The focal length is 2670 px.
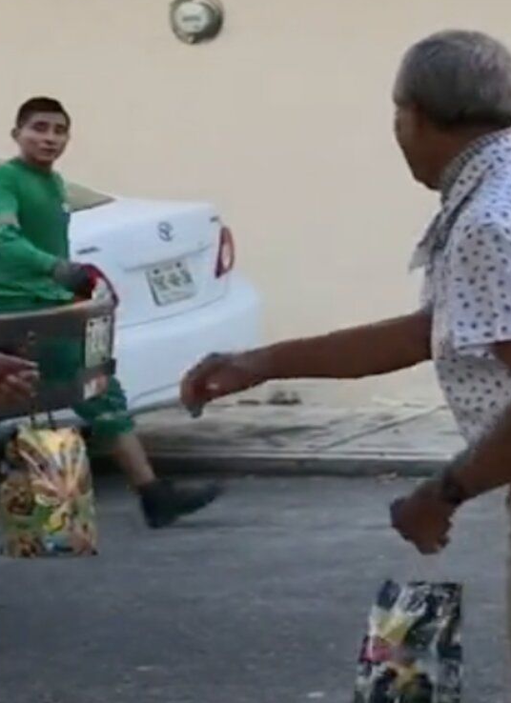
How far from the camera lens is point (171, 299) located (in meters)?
11.2

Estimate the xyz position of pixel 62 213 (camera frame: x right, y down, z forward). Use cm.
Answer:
(-71, -50, 978)

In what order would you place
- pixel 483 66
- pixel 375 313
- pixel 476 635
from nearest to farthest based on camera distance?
pixel 483 66 → pixel 476 635 → pixel 375 313

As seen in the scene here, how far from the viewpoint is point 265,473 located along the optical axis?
11941mm

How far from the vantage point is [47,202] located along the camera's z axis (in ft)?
32.0

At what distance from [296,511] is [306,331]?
10.9ft

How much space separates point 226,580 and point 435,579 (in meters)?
0.72

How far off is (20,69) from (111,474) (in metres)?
3.59

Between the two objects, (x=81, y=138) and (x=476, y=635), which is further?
(x=81, y=138)

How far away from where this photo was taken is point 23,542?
703 cm

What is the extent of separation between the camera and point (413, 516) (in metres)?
4.39

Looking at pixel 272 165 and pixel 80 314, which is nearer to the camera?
pixel 80 314

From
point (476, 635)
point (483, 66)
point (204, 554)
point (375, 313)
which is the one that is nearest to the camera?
point (483, 66)

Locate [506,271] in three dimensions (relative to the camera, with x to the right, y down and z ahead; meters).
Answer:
(0.39, -0.13, 4.16)

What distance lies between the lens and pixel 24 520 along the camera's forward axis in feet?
23.0

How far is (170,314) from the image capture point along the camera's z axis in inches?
439

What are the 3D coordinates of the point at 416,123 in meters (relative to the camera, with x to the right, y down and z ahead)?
(0.27, -0.38, 4.39)

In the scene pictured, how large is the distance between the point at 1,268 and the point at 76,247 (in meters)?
1.39

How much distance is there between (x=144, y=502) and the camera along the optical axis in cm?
1004

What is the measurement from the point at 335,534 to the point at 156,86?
4.65 metres

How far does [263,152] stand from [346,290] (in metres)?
0.84

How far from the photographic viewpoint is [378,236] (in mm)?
13819

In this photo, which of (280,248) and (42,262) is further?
(280,248)
